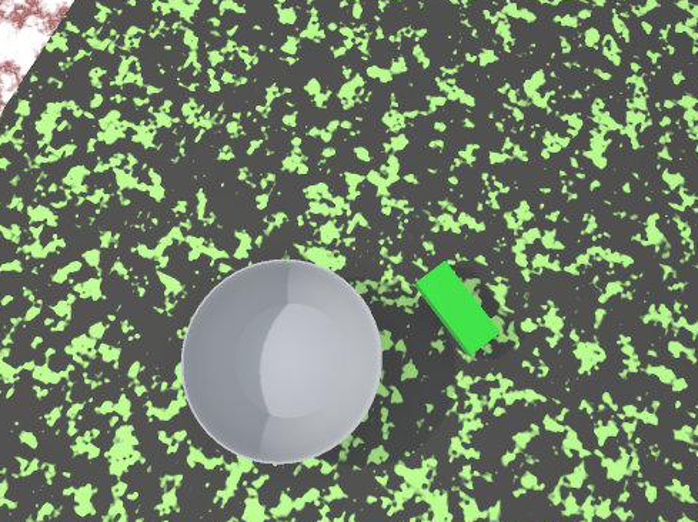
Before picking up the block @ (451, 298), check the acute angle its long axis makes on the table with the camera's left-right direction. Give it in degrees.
54
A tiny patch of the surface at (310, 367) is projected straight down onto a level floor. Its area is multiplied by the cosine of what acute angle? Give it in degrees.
0
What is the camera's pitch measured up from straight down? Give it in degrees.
10
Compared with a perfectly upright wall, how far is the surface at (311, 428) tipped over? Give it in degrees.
38
